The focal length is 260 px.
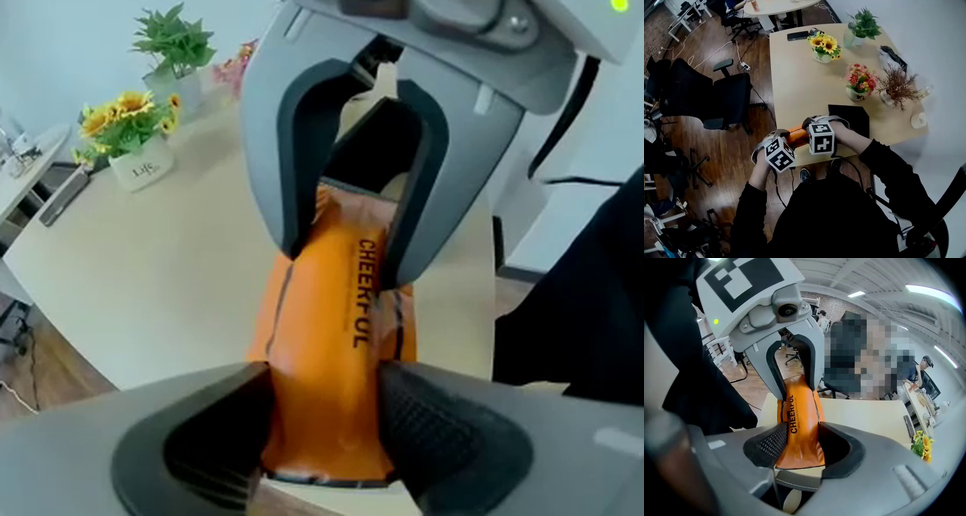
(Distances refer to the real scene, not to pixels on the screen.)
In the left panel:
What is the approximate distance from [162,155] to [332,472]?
555mm

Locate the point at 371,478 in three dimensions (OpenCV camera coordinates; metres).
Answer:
(0.018, 0.082, 0.082)

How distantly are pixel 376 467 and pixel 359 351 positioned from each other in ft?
0.14

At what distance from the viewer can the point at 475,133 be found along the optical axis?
0.08 meters

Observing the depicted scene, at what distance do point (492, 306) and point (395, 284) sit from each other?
218 mm

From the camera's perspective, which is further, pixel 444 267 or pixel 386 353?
pixel 444 267

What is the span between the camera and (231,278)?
322mm

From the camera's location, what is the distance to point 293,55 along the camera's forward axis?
7.9 centimetres

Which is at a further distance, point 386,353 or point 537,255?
point 537,255

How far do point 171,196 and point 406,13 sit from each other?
0.47 m

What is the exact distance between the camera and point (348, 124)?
47.1 centimetres

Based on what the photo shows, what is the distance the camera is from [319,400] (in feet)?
0.29

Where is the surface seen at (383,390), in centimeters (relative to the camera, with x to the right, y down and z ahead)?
(2.1, 4.7, 8.8)

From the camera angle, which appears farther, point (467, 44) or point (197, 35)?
point (197, 35)

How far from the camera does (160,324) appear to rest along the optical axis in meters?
0.30

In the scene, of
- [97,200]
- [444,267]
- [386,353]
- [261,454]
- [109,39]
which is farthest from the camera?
[109,39]

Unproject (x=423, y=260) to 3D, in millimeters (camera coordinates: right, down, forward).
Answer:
(44, 1, 110)

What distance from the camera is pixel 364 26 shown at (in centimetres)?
6.9

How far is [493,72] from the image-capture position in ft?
0.21

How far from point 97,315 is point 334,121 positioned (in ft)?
1.34

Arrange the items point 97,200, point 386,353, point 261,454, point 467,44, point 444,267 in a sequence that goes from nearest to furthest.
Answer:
point 467,44 → point 261,454 → point 386,353 → point 444,267 → point 97,200

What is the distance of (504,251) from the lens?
101.8 centimetres

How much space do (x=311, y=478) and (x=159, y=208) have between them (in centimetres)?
46.6
